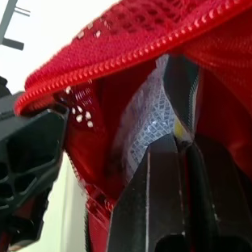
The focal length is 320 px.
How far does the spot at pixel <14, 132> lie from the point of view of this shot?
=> 9.8 cm
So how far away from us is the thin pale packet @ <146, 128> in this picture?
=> 10.4 cm
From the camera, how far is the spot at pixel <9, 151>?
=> 10.2 cm
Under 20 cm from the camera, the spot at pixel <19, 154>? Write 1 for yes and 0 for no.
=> 1
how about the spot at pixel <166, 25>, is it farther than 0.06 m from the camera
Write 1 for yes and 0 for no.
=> 1
